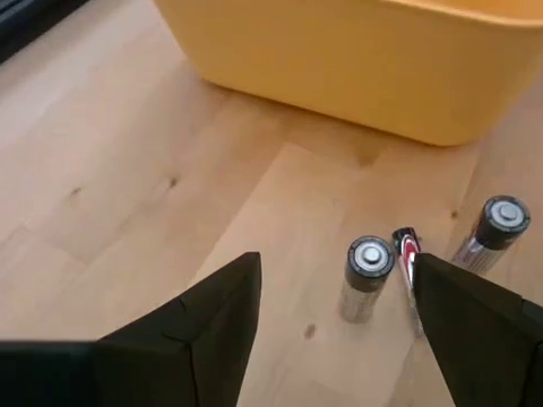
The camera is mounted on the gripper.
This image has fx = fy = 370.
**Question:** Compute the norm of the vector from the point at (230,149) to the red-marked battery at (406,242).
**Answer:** About 10.2 cm

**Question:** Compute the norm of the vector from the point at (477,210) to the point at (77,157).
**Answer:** About 20.5 cm

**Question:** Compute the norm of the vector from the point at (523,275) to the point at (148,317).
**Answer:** About 14.7 cm

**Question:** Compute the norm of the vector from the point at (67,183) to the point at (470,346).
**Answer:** About 19.5 cm

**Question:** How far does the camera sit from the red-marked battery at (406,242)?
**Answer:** About 15.1 cm

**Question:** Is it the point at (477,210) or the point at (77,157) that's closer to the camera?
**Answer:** The point at (477,210)

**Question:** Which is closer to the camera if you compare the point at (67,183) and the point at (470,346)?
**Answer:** The point at (470,346)

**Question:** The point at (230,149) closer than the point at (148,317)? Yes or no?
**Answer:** No

